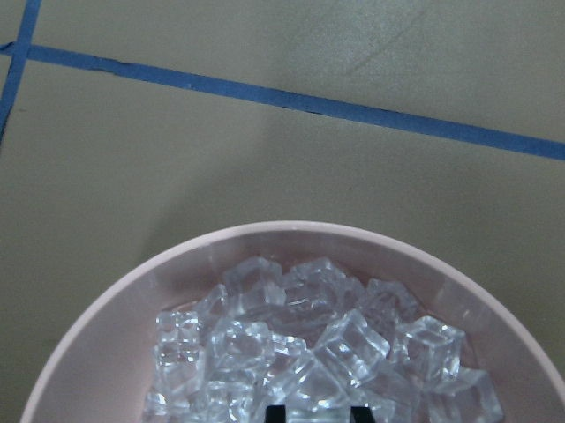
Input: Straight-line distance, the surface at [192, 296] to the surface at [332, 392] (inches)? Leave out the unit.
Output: 3.0
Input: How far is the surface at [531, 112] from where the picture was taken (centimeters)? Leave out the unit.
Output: 23.6
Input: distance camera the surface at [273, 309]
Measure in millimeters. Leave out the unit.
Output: 188
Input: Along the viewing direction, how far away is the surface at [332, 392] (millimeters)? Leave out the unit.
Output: 176
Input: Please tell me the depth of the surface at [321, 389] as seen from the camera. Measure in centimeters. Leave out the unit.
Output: 17.6
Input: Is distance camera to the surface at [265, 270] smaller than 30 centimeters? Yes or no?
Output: yes
